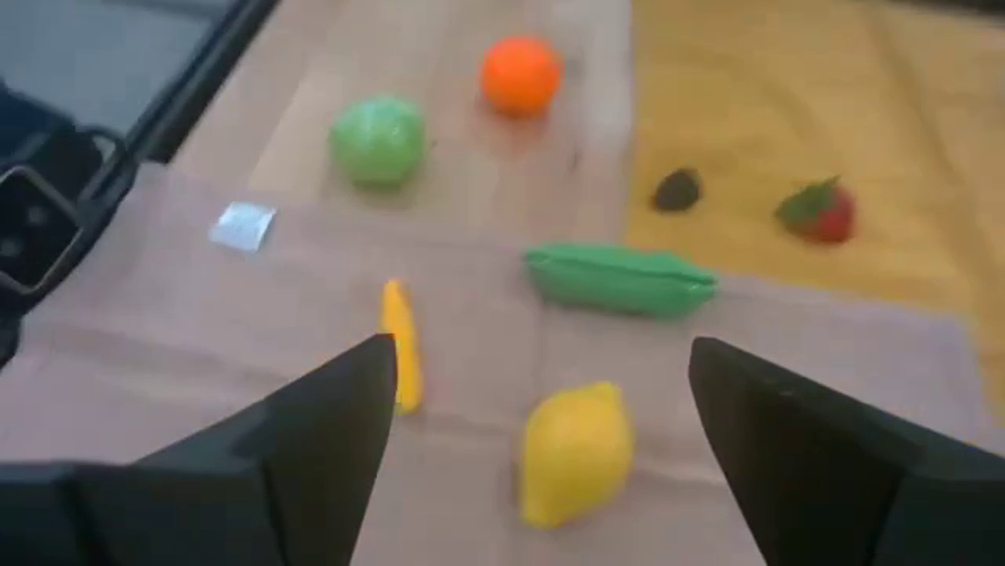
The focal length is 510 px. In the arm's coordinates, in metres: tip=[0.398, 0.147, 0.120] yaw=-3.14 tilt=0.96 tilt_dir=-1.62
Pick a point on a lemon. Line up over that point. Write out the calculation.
Lemon: at (577, 452)
Where the gripper would land: (500, 495)
Offset right in the picture ≈ 0.025 m
Offset up in the picture ≈ 0.008 m
Picture right, in the arm's axes = (cos(yaw), sin(yaw)) = (cos(-3.14), sin(-3.14)) = (-1.000, -0.002)
Picture up, in the arm's axes = (-sin(yaw), cos(yaw)) = (0.002, -1.000)
Move = offset right × picture right + offset up × picture up = 0.025 × (-1.000, -0.002) + 0.008 × (0.002, -1.000) = (-0.025, -0.008) m
Goal = tip + move = (0.398, 0.147) + (-0.025, -0.008) = (0.373, 0.139) m
Distance to move = √((-0.025)² + (-0.008)²) = 0.026 m
Lined up already (within 0.02 m)? 0.026 ≥ 0.02, so no
